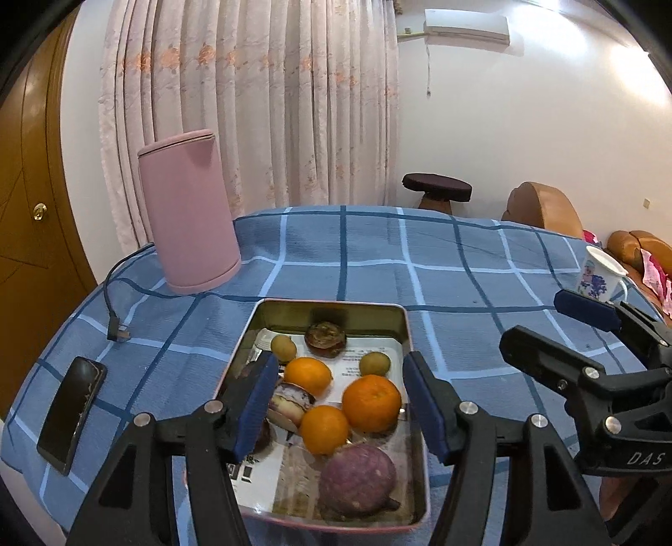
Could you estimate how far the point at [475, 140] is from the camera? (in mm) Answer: 1932 mm
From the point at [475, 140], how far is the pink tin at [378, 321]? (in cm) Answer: 256.2 cm
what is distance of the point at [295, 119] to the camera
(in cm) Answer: 116.1 cm
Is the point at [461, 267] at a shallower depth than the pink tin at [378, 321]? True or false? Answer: false
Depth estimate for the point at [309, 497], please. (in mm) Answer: 138 mm
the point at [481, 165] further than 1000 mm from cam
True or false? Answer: true
